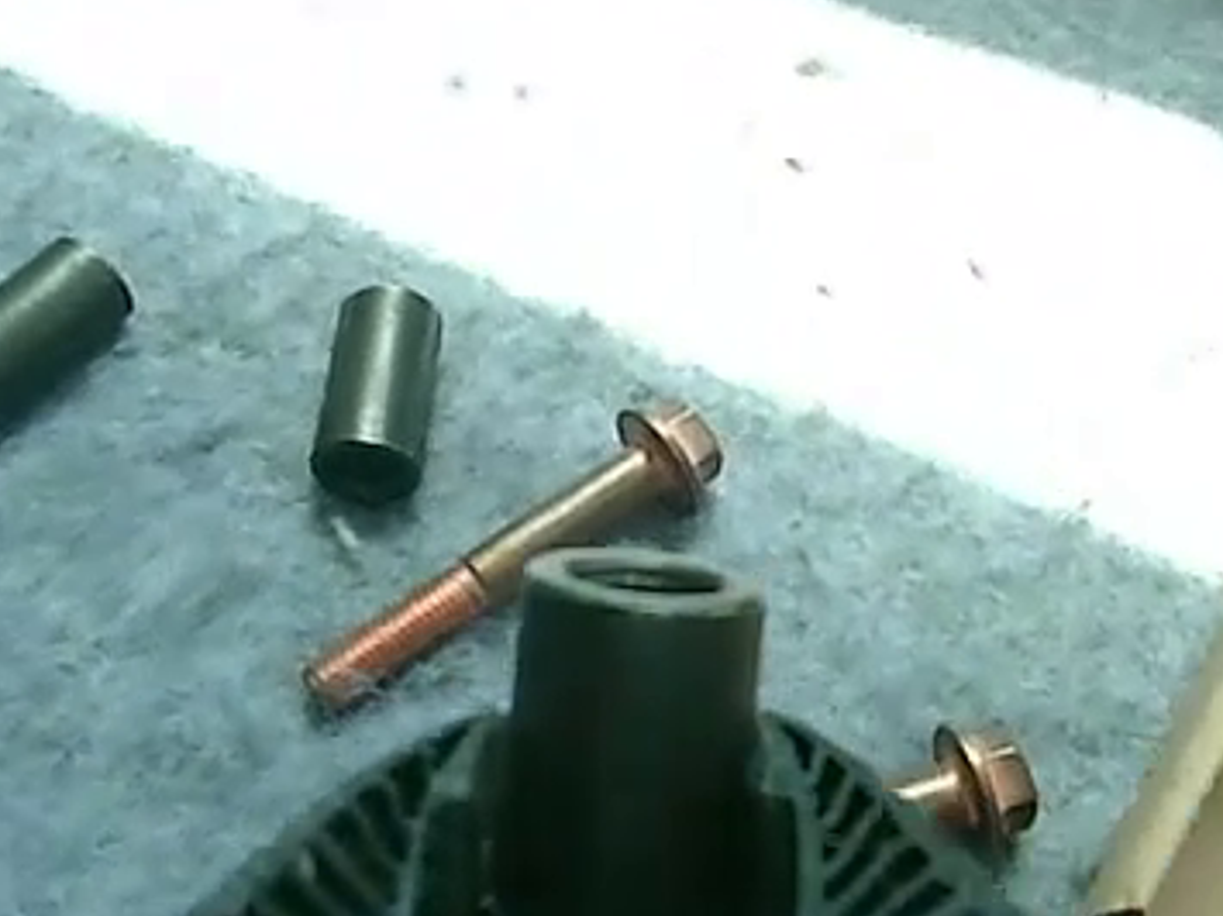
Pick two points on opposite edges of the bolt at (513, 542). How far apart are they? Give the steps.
True size: about 7.0 cm
Edge pixels: (322, 651), (711, 431)
Size in pixels = sqrt((711 - 322)^2 + (651 - 431)^2) = 447 px
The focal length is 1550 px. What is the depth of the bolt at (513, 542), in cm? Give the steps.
Depth = focal length * true size / size in pixels = 1550 * 7.0 / 447 = 24.3 cm
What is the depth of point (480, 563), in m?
0.24
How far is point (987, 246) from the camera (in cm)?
30.5
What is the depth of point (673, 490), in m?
0.26
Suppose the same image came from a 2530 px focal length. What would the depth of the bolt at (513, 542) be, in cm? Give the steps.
Depth = focal length * true size / size in pixels = 2530 * 7.0 / 447 = 39.6 cm
